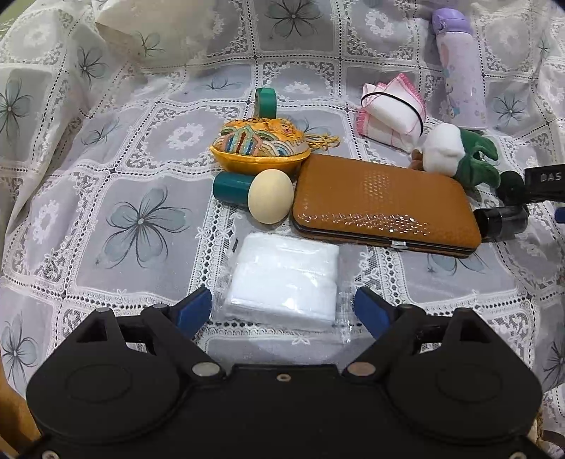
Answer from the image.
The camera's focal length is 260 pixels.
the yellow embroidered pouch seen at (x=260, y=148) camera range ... 18.1 cm
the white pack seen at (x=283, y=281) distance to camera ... 13.7 cm
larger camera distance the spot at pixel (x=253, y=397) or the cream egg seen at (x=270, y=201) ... The cream egg seen at (x=270, y=201)
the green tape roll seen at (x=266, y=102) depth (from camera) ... 23.7 cm
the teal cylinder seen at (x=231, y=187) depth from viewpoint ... 18.4 cm
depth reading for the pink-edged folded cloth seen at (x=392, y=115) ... 23.4 cm
